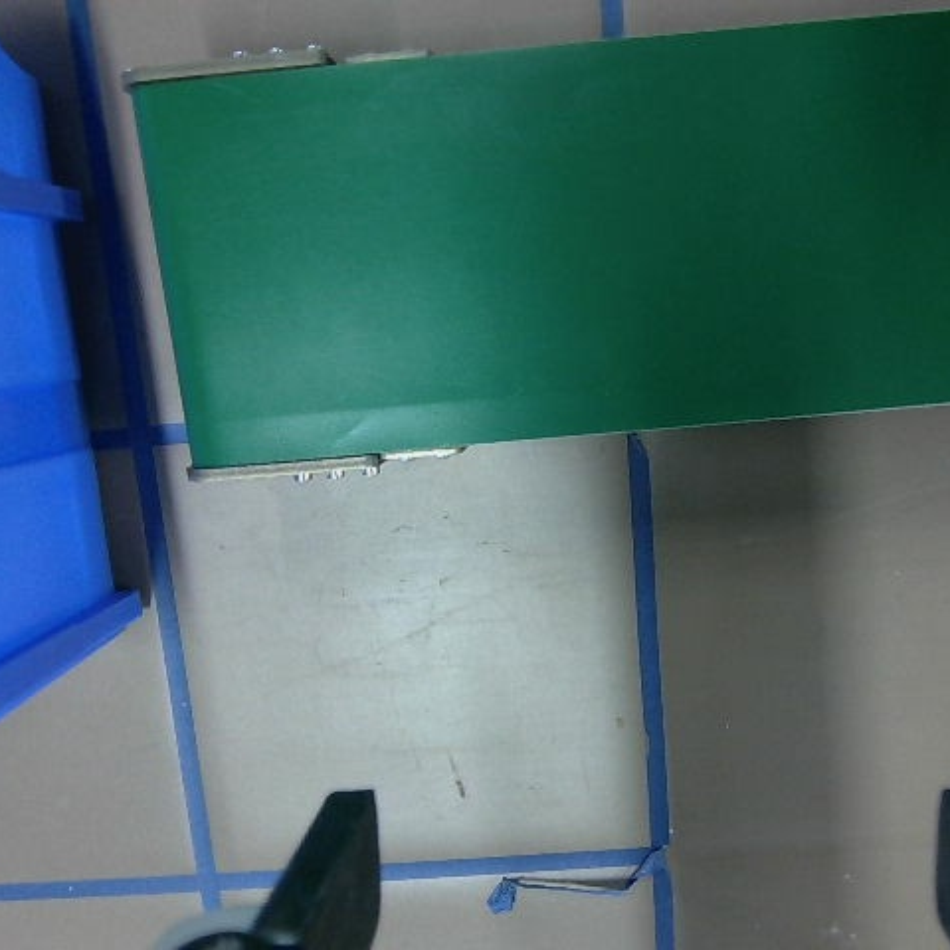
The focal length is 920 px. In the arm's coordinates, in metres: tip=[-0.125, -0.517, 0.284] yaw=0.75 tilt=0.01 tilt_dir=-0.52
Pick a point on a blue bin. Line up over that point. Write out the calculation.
Blue bin: at (38, 602)
Going straight down, the gripper lands at: (622, 521)
Error right in the image ~ -0.249 m
Error up in the image ~ -0.017 m
Image right, in the arm's axes = (cos(yaw), sin(yaw)) = (cos(0.75), sin(0.75)) = (0.732, 0.682)
Image up, in the arm's axes = (-sin(yaw), cos(yaw)) = (-0.682, 0.732)
Move = error right * image right + error up * image up = -0.249 * (0.732, 0.682) + (-0.017) * (-0.682, 0.732) = (-0.171, -0.182) m
Target = tip + move = (-0.125, -0.517) + (-0.171, -0.182) = (-0.296, -0.699) m
Length of the move = sqrt((-0.171)**2 + (-0.182)**2) = 0.250 m
Lined up to begin with (within 0.02 m)? 0.250 >= 0.02, so no
